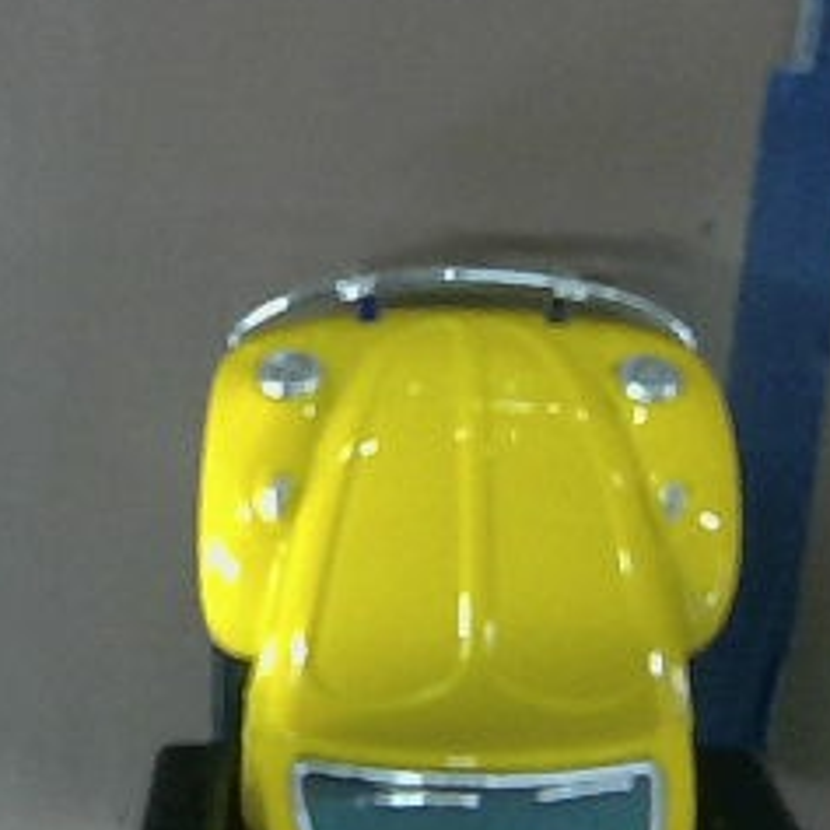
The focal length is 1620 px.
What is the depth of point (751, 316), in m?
0.16
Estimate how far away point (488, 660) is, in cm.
13.3
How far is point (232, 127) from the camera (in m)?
0.16
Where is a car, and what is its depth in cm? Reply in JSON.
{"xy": [471, 467], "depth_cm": 13.8}
